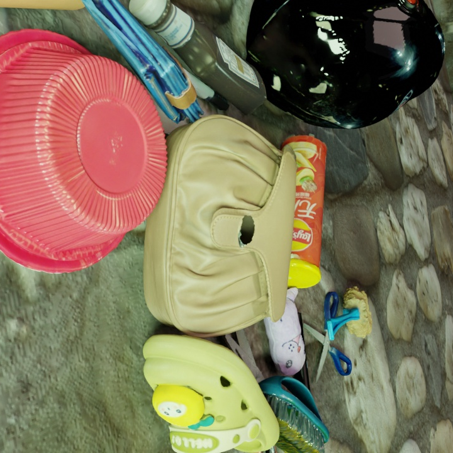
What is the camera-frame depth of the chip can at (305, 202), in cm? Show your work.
Edge pixels: (303, 135), (309, 287)
Physical size parallel to the image plane ~ 21.1 cm
Apparent size = sqrt((309 - 303)**2 + (287 - 135)**2) = 152 px
Focal length ~ 580 px
Depth = focal length * physical size / apparent size = 580 * 21.1 / 152 = 80.5 cm
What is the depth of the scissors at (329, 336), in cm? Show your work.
Edge pixels: (330, 291), (317, 380)
Physical size parallel to the image plane ~ 13.6 cm
Apparent size = sqrt((330 - 317)**2 + (380 - 291)**2) = 90 px
Depth = focal length * physical size / apparent size = 580 * 13.6 / 90 = 87.6 cm
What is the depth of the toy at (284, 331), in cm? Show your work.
Edge pixels: (287, 289), (297, 373)
Physical size parallel to the image plane ~ 10.7 cm
Apparent size = sqrt((297 - 287)**2 + (373 - 289)**2) = 85 px
Depth = focal length * physical size / apparent size = 580 * 10.7 / 85 = 73.0 cm
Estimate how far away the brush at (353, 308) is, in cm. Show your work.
Edge pixels: (355, 286), (355, 336)
Physical size parallel to the image plane ~ 7.4 cm
Apparent size = 336 - 286 = 50 px
Depth = focal length * physical size / apparent size = 580 * 7.4 / 50 = 85.8 cm
